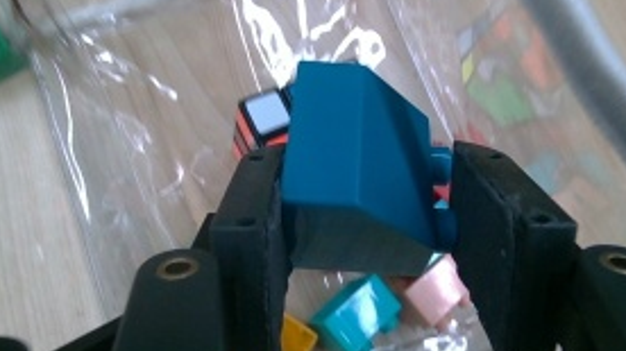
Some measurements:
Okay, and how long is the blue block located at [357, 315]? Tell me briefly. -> Around 3.4 cm long.
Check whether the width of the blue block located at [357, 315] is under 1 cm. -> No
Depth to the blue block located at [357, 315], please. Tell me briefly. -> The depth is 20.6 cm.
